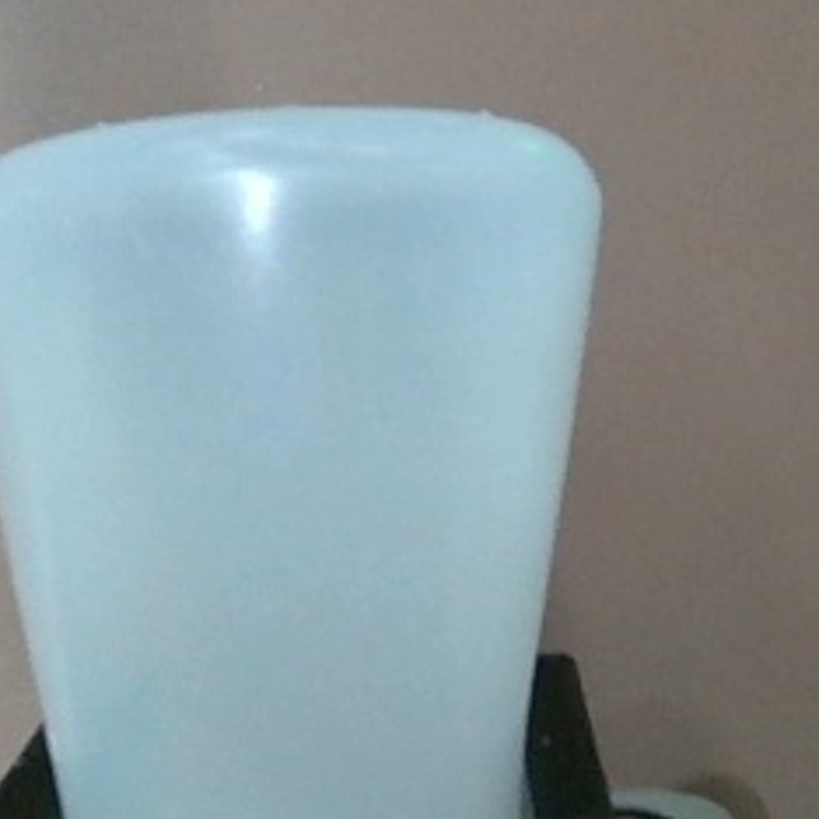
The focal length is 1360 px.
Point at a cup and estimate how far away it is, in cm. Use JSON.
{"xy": [278, 341], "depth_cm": 11.8}
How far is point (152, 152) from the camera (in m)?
0.121
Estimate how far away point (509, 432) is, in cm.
12.9
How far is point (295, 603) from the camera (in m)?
0.118
